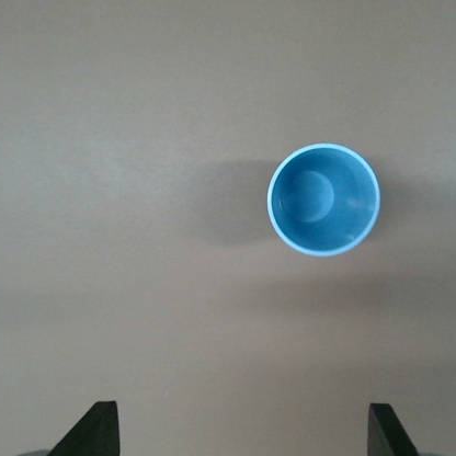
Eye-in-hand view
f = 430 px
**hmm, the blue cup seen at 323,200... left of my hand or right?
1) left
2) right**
2

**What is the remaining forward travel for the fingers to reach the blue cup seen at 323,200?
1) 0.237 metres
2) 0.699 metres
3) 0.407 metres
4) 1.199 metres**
1

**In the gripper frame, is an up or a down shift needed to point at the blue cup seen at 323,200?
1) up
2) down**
1

